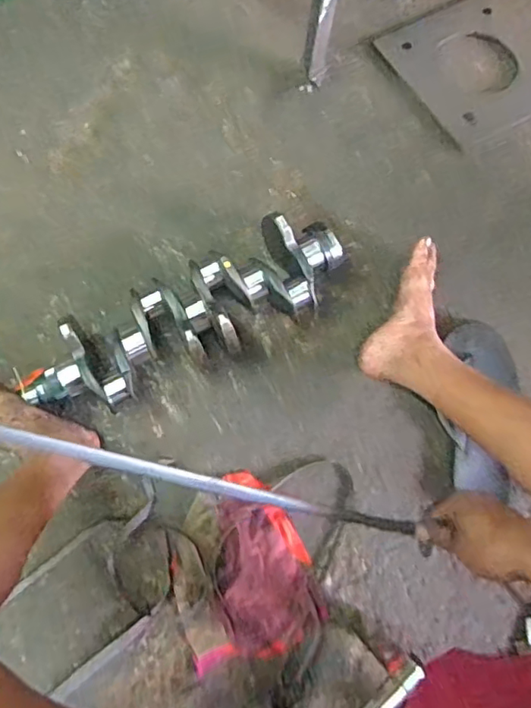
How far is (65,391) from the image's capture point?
801mm

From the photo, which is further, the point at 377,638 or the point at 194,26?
the point at 194,26

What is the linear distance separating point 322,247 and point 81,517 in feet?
1.77

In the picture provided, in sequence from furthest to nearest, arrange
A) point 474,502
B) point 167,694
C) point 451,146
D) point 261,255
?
point 451,146, point 261,255, point 167,694, point 474,502

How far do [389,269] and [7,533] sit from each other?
2.314ft

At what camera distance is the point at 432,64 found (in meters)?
1.09

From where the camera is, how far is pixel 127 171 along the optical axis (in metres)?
1.00

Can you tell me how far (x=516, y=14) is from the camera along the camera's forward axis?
3.773 feet

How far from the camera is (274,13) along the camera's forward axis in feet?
3.66

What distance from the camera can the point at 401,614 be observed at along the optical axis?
0.86 meters

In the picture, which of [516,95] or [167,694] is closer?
[167,694]

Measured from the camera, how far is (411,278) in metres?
0.90

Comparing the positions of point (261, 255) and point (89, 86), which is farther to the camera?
point (89, 86)

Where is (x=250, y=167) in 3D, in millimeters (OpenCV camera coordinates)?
(-30, -363, 1025)

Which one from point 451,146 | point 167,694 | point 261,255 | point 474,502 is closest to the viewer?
point 474,502

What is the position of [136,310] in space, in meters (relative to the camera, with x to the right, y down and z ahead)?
(-0.193, -0.069, 0.814)

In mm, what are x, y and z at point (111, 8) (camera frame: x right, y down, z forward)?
(-349, -786, 1122)

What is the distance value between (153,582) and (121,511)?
0.341 ft

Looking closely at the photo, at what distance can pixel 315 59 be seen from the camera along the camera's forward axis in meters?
1.00

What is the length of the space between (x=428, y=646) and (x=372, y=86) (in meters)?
0.95

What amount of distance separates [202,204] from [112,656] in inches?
28.02

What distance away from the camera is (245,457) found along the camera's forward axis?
2.941ft

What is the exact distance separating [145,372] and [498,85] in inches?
35.53
